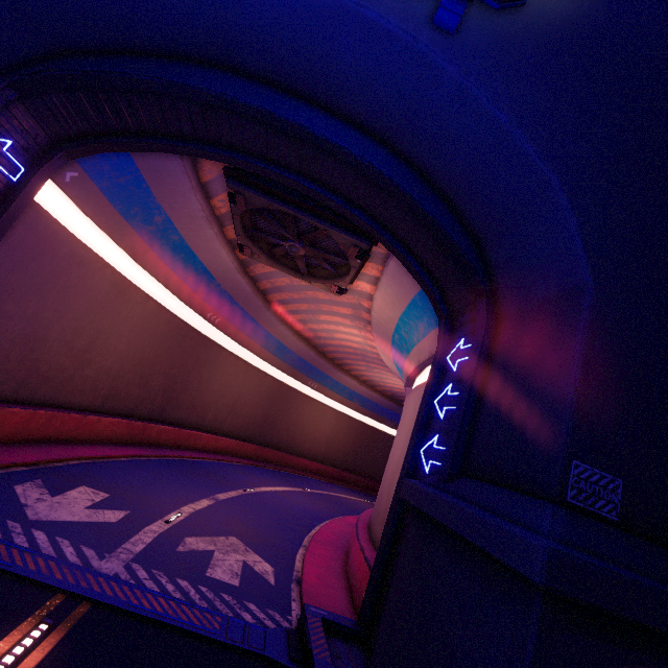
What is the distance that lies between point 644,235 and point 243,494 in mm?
19218

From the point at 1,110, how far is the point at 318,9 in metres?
7.84

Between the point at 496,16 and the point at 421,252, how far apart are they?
5.43 metres

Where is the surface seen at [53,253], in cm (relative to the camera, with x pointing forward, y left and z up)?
(1174, 985, 284)

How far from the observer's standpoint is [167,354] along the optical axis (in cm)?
2034

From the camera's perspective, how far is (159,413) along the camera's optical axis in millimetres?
21203

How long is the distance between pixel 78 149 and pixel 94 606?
451 inches

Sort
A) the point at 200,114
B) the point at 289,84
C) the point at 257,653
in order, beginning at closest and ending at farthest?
the point at 257,653 → the point at 289,84 → the point at 200,114

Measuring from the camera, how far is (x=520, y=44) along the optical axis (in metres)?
7.11

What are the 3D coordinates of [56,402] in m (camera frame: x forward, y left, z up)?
(14.30, 11.86, -2.93)

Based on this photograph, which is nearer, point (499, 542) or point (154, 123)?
point (499, 542)

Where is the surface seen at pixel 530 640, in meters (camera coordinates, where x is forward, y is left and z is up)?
(4.01, -2.36, -3.68)

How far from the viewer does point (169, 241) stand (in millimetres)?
15859

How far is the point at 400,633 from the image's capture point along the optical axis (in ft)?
21.1

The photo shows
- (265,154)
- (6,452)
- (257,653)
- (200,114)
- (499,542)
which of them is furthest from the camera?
(6,452)

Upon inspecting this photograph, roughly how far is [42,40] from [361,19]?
715 centimetres

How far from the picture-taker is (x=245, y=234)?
579 inches

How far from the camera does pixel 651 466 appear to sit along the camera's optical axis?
17.5 feet

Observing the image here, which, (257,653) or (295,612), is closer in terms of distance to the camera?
(257,653)

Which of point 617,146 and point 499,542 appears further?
point 617,146

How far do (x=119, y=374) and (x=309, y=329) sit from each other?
46.7ft

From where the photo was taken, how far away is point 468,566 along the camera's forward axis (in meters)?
5.45

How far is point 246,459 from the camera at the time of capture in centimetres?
2917
